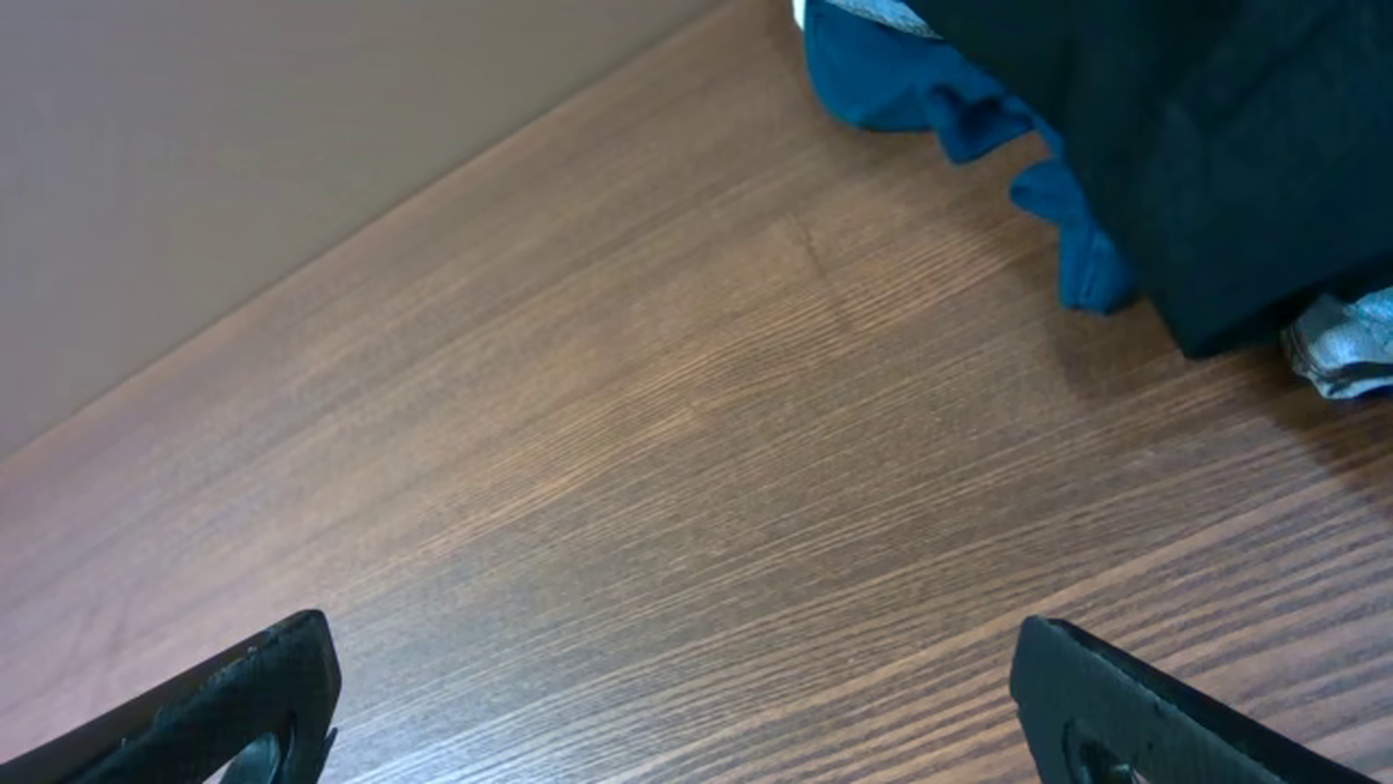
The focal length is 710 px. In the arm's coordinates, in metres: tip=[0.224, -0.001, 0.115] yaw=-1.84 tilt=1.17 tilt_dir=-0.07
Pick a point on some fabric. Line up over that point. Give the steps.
Fabric: at (1337, 340)
Spot straight below the gripper: below the image
Offset right in the image ≈ 0.135 m
Offset up in the image ≈ 0.092 m
Image right, in the arm's axes = (cos(yaw), sin(yaw)) = (cos(-1.84), sin(-1.84)) = (-0.266, -0.964)
Image up, in the arm's axes = (-sin(yaw), cos(yaw)) = (0.964, -0.266)
Move = offset right × image right + offset up × image up = 0.135 × (-0.266, -0.964) + 0.092 × (0.964, -0.266) = (0.053, -0.155) m
Target = tip + move = (0.224, -0.001) + (0.053, -0.155) = (0.277, -0.156) m
Distance to move = √(0.053² + (-0.155)²) = 0.164 m
Lined up already (within 0.02 m)? 0.164 ≥ 0.02, so no
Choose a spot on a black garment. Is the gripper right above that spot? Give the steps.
Black garment: at (1215, 99)
Spot straight below the gripper: below the image
Offset right in the image ≈ 0.129 m
Offset up in the image ≈ 0.151 m
Image right, in the arm's axes = (cos(yaw), sin(yaw)) = (cos(-1.84), sin(-1.84)) = (-0.266, -0.964)
Image up, in the arm's axes = (-sin(yaw), cos(yaw)) = (0.964, -0.266)
Move = offset right × image right + offset up × image up = 0.129 × (-0.266, -0.964) + 0.151 × (0.964, -0.266) = (0.111, -0.165) m
Target = tip + move = (0.224, -0.001) + (0.111, -0.165) = (0.335, -0.166) m
Distance to move = √(0.111² + (-0.165)²) = 0.199 m
Lined up (within 0.02 m)? 0.199 ≥ 0.02, so no
